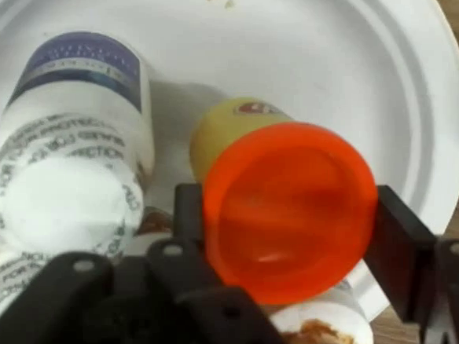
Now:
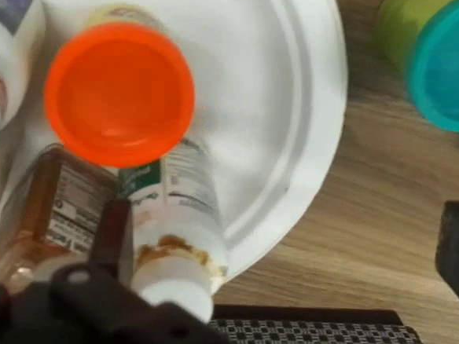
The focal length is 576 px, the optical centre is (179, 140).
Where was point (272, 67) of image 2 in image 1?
[384, 121]
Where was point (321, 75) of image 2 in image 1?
[442, 130]
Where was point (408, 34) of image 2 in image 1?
out of view
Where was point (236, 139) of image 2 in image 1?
hidden
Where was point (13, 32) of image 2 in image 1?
[139, 108]
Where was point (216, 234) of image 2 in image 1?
[359, 313]
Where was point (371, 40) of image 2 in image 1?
out of view
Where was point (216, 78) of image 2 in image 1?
hidden
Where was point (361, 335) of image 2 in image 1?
out of view
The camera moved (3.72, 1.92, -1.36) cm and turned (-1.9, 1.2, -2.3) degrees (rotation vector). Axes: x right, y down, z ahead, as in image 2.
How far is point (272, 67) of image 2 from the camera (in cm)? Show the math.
In image 1: (384, 121)
Lens distortion: small
With the camera's turn undone = (384, 121) rotated by (1.9, -1.2, 2.3) degrees = (372, 110)
Disparity in x = 372 − 272 = 100 px
Pixels from centre = 372 − 179 = 193 px
Depth = (focal length × move right − pixels from centre × move ahead) / disparity = (576 × 3.72 − 193 × (-1.36)) / 100 = (2142.72 − (-262.48)) / 100 = 2405.2 / 100 = 24.1 cm
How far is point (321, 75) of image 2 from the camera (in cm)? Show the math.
In image 1: (442, 130)
Lens distortion: small
With the camera's turn undone = (442, 130) rotated by (1.9, -1.2, 2.3) degrees = (428, 121)
Disparity in x = 428 − 321 = 107 px
Pixels from centre = 428 − 179 = 249 px
Depth = (focal length × move right − pixels from centre × move ahead) / disparity = (576 × 3.72 − 249 × (-1.36)) / 107 = (2142.72 − (-338.64)) / 107 = 2481.36 / 107 = 23.2 cm
